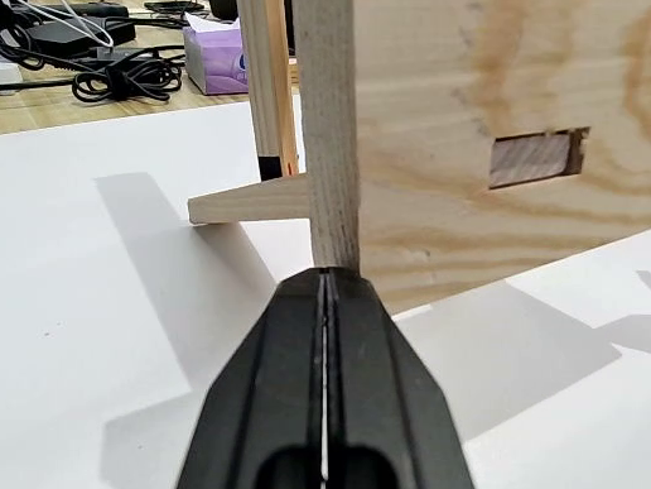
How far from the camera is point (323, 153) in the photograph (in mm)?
95

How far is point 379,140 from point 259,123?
0.482 feet

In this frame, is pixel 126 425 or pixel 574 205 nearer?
pixel 574 205

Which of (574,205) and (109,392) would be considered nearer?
(574,205)

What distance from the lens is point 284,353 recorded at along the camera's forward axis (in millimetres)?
65

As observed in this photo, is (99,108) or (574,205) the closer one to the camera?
(574,205)

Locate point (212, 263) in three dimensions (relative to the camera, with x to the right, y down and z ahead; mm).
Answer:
(-80, 13, 270)

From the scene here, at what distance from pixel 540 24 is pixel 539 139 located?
0.03 m

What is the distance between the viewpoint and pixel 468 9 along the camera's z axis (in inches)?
3.26

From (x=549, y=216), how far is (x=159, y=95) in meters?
0.53

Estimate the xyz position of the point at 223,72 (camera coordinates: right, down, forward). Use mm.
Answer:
(-133, -224, 518)

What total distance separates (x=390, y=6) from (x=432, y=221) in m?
0.05

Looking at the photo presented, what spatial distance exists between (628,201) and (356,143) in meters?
0.10

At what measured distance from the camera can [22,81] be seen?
0.50 m

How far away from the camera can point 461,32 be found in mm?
84

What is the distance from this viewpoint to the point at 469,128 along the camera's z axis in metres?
0.09

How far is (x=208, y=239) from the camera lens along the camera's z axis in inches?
11.44

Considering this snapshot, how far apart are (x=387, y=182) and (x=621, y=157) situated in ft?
0.27

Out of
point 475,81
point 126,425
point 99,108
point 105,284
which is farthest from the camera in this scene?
point 99,108

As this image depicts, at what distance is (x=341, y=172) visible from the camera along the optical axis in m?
0.09

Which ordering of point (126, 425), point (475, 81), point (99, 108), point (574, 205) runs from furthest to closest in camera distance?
point (99, 108)
point (126, 425)
point (574, 205)
point (475, 81)

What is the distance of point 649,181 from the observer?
0.418ft

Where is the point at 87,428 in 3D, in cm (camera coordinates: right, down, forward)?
(-10.8, 8.4, 17.0)
